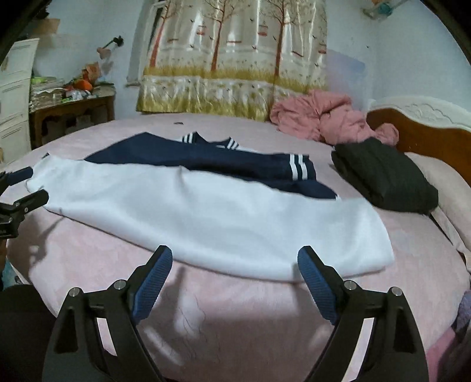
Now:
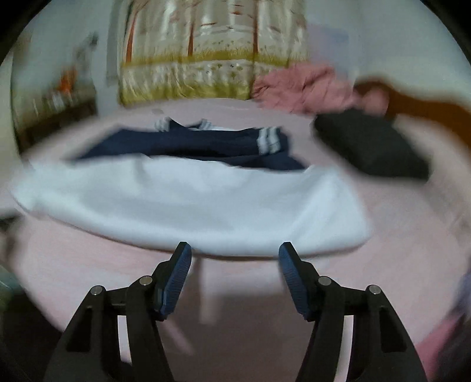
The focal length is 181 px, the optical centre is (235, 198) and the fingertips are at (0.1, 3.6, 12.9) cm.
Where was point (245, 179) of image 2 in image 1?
[286, 203]
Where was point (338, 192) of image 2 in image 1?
[371, 220]
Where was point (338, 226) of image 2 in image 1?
[369, 251]
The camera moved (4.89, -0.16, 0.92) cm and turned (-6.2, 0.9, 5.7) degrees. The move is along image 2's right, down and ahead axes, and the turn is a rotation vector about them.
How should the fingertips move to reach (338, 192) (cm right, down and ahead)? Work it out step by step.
Same point in image 1: (371, 220)
Lens distortion: too large to triangulate
Depth by eye ≈ 15.0 cm
Right of the camera ≈ 9.6 cm
Down from the camera ≈ -0.5 cm
Offset = (right, down, depth) − fingertips = (9.6, -0.5, 15.0) − (0.1, 3.6, 12.9) = (9.5, -4.1, 2.1) cm
If I closed now, would that point be between the fingertips? no
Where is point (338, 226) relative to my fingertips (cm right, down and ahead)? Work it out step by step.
Same point in image 1: (369, 251)
Lens distortion: too large to triangulate
Depth by eye ≈ 13.5 cm
Right of the camera ≈ 8.8 cm
Down from the camera ≈ 2.4 cm
Offset = (right, down, depth) − fingertips = (8.8, 2.4, 13.5) − (0.1, 3.6, 12.9) = (8.7, -1.2, 0.6) cm
If I closed now, would that point be between the fingertips? no
